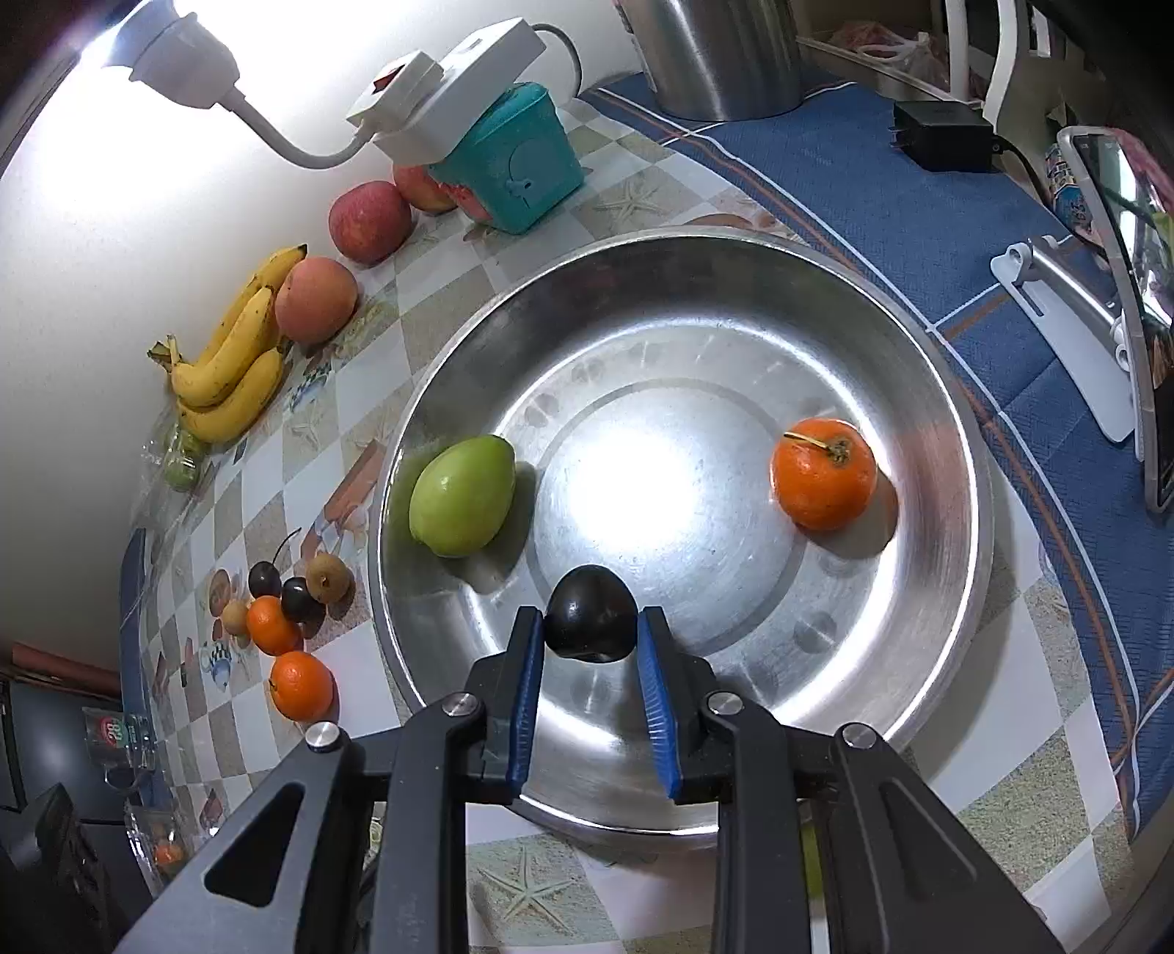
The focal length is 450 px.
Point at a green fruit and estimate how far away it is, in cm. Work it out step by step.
Location: (463, 494)
Edge pixels: (434, 553), (493, 435)
Apparent span = sqrt((493 - 434)**2 + (553 - 435)**2) = 132 px
Actual span ~ 5.3 cm
Depth = focal length * actual span / apparent span = 450 * 5.3 / 132 = 18.1 cm
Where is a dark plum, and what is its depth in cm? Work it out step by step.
Location: (591, 615)
Edge pixels: (586, 662), (596, 564)
Apparent span = sqrt((596 - 586)**2 + (662 - 564)**2) = 99 px
Actual span ~ 2.8 cm
Depth = focal length * actual span / apparent span = 450 * 2.8 / 99 = 12.7 cm
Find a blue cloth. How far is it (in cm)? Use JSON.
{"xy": [918, 221], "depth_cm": 15.7}
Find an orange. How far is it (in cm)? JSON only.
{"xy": [824, 474], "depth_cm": 12.3}
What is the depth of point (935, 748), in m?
0.105
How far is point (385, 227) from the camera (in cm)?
29.2
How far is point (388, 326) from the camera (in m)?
0.276
